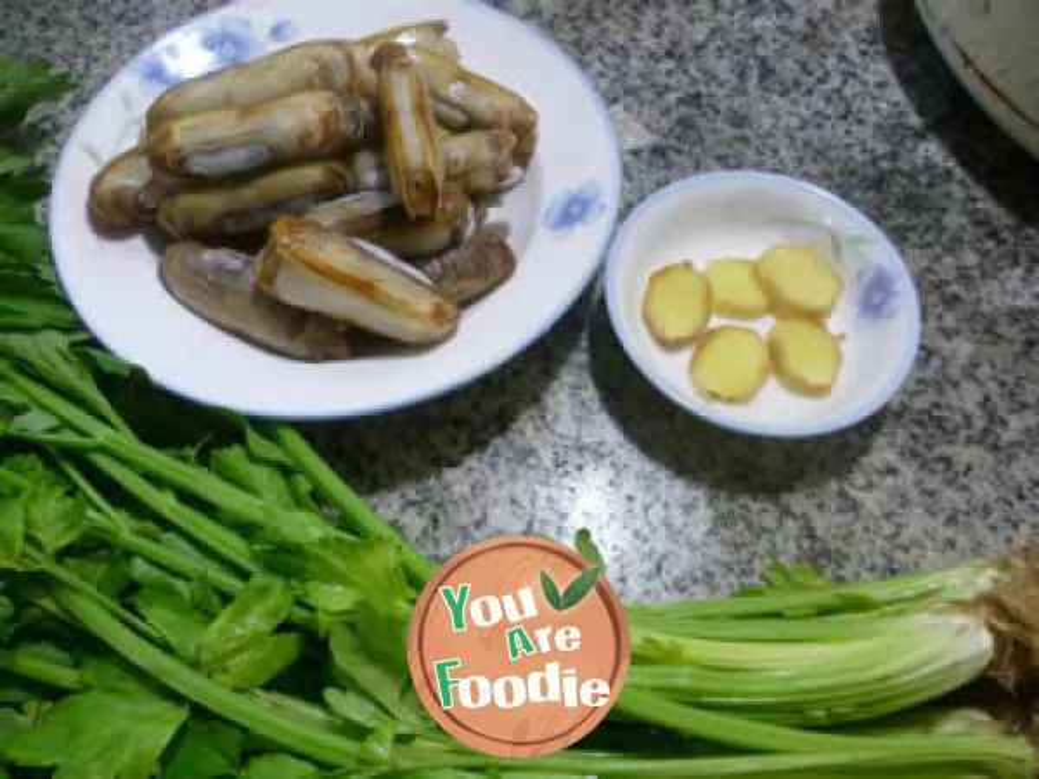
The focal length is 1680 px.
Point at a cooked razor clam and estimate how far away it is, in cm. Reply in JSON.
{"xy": [267, 80], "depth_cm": 59.2}
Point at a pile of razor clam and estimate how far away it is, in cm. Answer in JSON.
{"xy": [328, 191], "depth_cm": 58.5}
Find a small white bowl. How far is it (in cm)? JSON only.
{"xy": [748, 234], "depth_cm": 64.3}
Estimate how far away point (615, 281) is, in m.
0.605
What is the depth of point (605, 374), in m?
0.622
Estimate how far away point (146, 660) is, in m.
0.491
